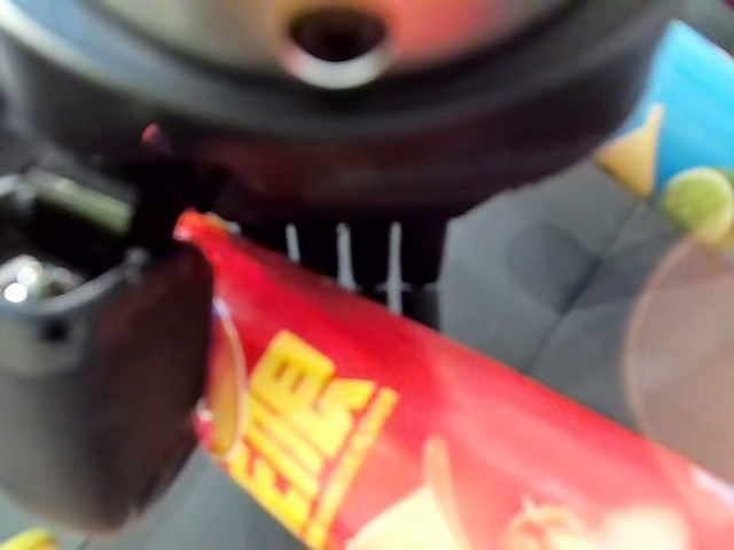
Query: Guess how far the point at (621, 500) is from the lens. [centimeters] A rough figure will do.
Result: 7
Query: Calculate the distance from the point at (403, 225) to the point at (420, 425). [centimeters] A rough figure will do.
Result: 5
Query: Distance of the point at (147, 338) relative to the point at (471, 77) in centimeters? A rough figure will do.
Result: 7
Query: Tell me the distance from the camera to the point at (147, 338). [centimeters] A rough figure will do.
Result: 7
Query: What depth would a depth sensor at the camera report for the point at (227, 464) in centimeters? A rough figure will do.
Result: 9
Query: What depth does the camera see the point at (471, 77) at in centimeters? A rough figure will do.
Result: 5
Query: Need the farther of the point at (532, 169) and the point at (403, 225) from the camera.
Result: point at (403, 225)
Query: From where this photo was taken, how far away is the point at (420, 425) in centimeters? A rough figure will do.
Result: 8
